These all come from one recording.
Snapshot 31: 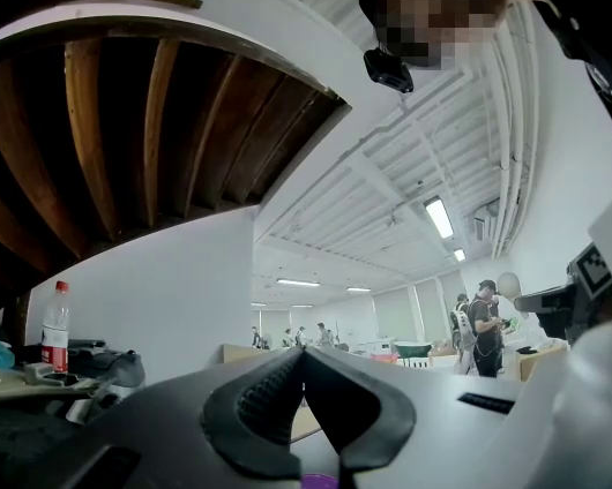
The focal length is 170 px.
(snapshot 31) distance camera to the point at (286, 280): 12.3 ft
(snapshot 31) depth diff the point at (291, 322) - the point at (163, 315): 13.3 ft
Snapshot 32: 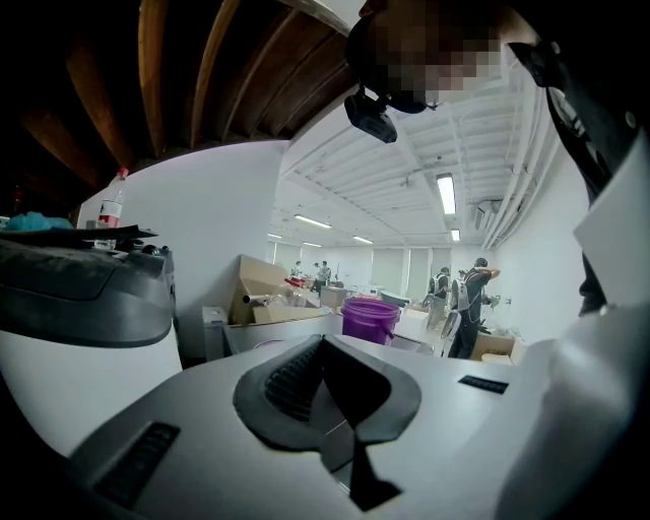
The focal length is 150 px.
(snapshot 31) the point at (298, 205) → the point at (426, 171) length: 4.7 ft
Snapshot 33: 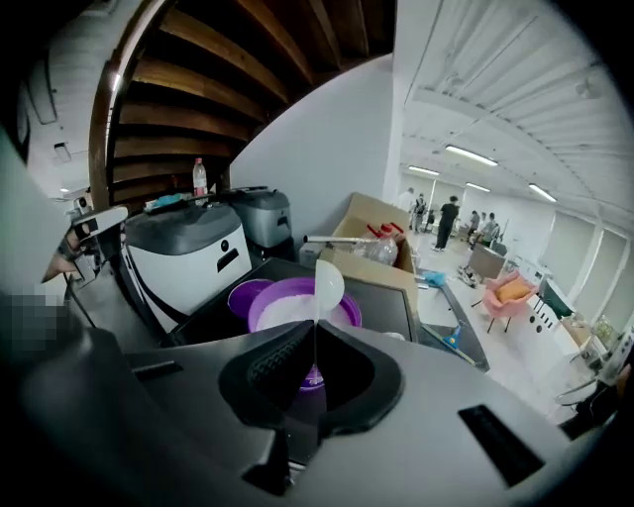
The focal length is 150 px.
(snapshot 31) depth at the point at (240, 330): 4.1 ft
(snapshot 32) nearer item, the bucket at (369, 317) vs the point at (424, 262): The bucket at (369, 317)
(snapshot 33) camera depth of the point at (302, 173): 4.3 ft
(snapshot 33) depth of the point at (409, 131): 7.3 ft
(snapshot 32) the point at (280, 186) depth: 8.8 ft
